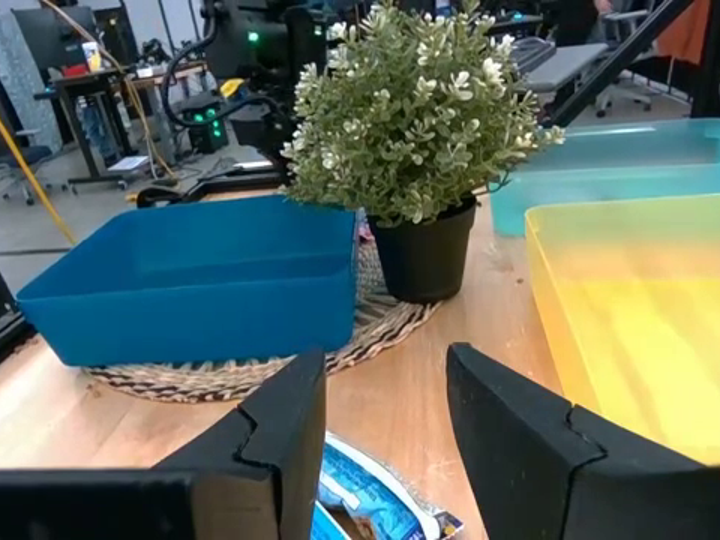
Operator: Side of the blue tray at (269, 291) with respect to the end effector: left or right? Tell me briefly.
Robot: Left, no doubt.
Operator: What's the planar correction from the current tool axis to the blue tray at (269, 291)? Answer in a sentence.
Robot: It's 58 mm to the left and 68 mm down.
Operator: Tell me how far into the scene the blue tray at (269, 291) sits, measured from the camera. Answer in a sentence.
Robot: The depth is 331 mm.
